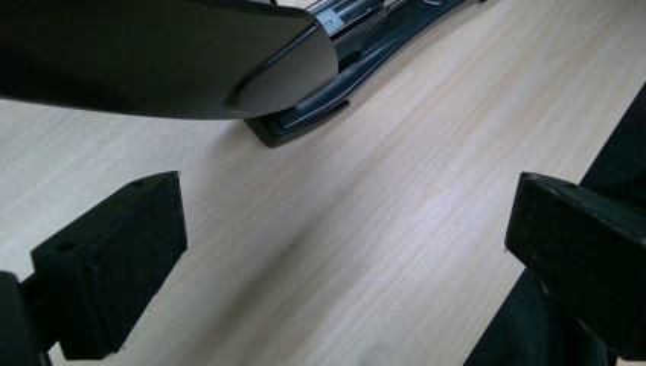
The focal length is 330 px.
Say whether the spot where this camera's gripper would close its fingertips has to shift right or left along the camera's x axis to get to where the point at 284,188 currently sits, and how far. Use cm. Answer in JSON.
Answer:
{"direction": "left", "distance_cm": 2.9}

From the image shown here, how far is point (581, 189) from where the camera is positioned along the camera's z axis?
0.272 feet

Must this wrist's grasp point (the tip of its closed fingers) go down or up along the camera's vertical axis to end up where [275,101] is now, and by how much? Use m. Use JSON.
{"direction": "up", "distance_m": 0.031}

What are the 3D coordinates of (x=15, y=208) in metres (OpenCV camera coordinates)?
(-0.131, 0.011, 0.140)

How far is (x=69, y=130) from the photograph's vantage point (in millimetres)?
151

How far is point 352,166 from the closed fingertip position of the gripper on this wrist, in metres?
0.066

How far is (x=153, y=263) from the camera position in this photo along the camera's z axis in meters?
0.077

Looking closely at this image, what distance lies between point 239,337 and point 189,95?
11.0 centimetres

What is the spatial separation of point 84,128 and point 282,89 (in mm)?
106

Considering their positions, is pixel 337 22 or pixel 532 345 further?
pixel 532 345

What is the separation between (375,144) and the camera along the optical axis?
0.183 meters

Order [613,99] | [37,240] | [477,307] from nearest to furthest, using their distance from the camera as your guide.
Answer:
[37,240] < [477,307] < [613,99]

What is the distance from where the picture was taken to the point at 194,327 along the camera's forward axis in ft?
0.467

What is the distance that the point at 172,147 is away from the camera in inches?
6.28

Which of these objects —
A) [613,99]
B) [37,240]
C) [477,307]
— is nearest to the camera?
[37,240]

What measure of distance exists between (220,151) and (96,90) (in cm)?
10.3

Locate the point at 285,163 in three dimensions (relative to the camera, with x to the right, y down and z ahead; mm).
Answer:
(-19, -10, 169)

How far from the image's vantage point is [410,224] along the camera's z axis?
17.5 centimetres

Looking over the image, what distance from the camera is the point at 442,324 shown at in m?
0.166

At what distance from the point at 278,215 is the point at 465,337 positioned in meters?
0.113

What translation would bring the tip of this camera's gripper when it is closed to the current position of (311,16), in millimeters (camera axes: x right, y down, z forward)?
(-13, -46, -24)

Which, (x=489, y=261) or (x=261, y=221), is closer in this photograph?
(x=261, y=221)

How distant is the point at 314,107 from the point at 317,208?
0.169 ft

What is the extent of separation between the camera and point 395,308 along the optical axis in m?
0.163

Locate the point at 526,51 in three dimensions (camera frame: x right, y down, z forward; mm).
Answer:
(139, -90, 224)

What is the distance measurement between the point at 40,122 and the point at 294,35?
0.137m

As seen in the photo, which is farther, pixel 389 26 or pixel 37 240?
pixel 389 26
